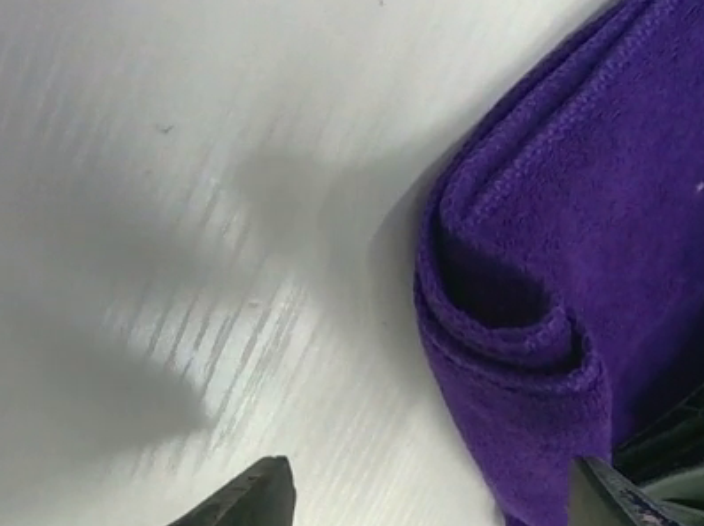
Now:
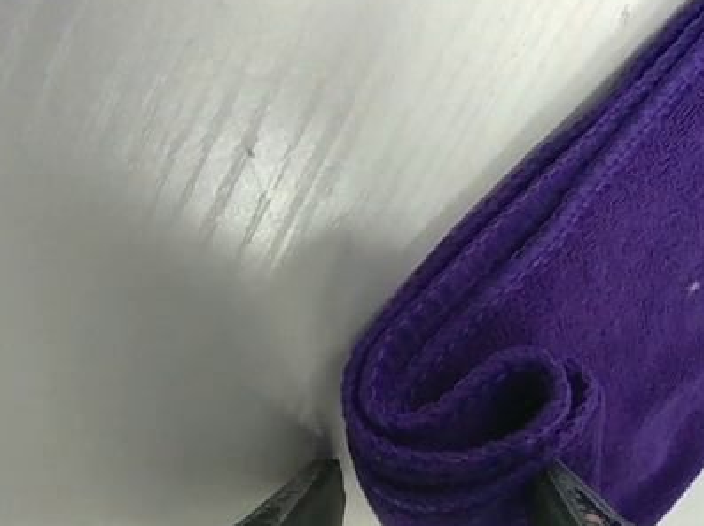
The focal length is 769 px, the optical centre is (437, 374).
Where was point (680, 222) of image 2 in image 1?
[688, 116]
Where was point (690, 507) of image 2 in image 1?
out of view
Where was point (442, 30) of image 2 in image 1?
out of view
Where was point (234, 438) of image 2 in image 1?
[352, 244]
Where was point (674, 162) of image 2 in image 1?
[681, 59]
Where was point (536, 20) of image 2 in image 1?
out of view
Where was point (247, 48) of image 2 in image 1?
out of view
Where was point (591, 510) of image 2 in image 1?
on the gripper
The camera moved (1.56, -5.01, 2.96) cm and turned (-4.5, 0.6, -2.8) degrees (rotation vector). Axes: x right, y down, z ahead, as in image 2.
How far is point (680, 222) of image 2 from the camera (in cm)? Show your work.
Match in image 1: (688, 116)
Lens distortion: small
Corrected for the turn = (688, 116) rotated by (4.5, -0.6, 2.8) degrees = (700, 61)
Disparity in y = 61 − 222 = -161 px
Pixels from centre = 61 − 374 = -313 px
Depth = (focal length × move down − pixels from centre × move ahead) ÷ disparity = (769 × (-5.01) − (-313) × 2.96) ÷ (-161) = (-3852.69 − (-926.48)) ÷ (-161) = -2926.21 ÷ (-161) = 18.2 cm
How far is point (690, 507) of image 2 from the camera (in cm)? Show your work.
Match in image 1: out of view, so can't triangulate
Estimated depth ≈ 34.0 cm
